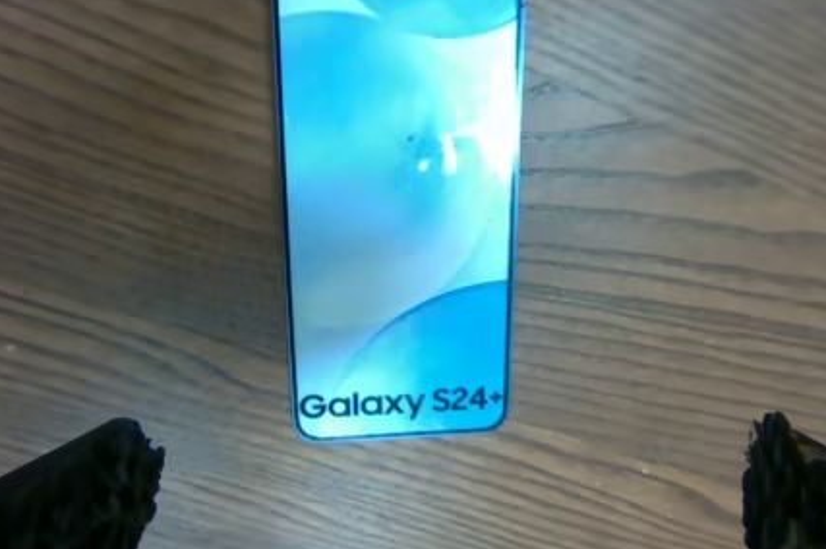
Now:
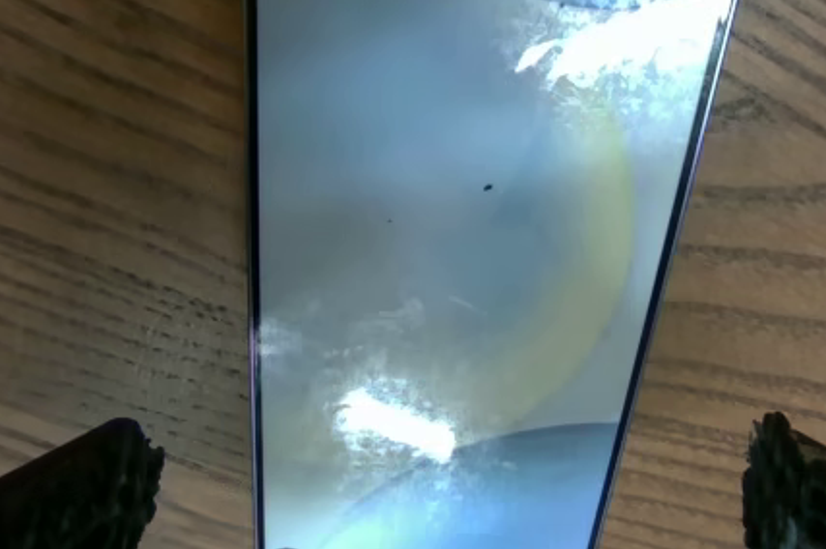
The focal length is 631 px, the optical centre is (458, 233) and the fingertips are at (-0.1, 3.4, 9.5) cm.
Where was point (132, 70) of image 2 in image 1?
[206, 93]
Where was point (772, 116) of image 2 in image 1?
[562, 90]
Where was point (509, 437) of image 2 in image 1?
[442, 297]
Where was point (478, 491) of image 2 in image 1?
[428, 339]
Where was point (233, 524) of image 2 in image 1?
[273, 391]
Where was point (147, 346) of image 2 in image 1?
[216, 264]
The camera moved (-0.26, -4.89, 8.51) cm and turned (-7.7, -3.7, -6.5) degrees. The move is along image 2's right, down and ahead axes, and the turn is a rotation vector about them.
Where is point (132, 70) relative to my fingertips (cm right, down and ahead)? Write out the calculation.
In image 1: (206, 93)
Lens distortion: small
Corrected for the turn = (206, 93) rotated by (7.7, 3.7, 6.5) degrees = (265, -21)
Parallax in x = 265 - 132 = 133 px
Pixels from centre = 265 - 458 = -193 px
Depth = (focal length · move right - pixels from centre · move ahead) / parallax = (631 · (-0.26) - (-193) · 8.51) / 133 = (-164.06 - (-1642.43)) / 133 = 1478.37 / 133 = 11.1 cm
Right of the camera = (x - centre x) · depth / focal length = (132 - 458) · 11.1 / 631 = -5.7 cm
Down from the camera = (y - centre y) · depth / focal length = (70 - 233) · 11.1 / 631 = -2.9 cm
Offset = (right, down, depth) - fingertips = (-5.7, -2.9, 11.1) - (-0.1, 3.4, 9.5) = (-5.6, -6.3, 1.6) cm
Is that point where the fingertips would close? no
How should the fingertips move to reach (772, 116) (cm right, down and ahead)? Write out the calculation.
In image 1: (562, 90)
Lens distortion: small
Corrected for the turn = (562, 90) rotated by (7.7, 3.7, 6.5) degrees = (631, 11)
Parallax in x = 631 - 772 = -141 px
Pixels from centre = 631 - 458 = 173 px
Depth = (focal length · move right - pixels from centre · move ahead) / parallax = (631 · (-0.26) - 173 · 8.51) / (-141) = (-164.06 - 1472.23) / (-141) = -1636.29 / (-141) = 11.6 cm
Right of the camera = (x - centre x) · depth / focal length = (772 - 458) · 11.6 / 631 = 5.8 cm
Down from the camera = (y - centre y) · depth / focal length = (116 - 233) · 11.6 / 631 = -2.2 cm
Offset = (right, down, depth) - fingertips = (5.8, -2.2, 11.6) - (-0.1, 3.4, 9.5) = (5.9, -5.6, 2.1) cm
Is that point where the fingertips would close? no
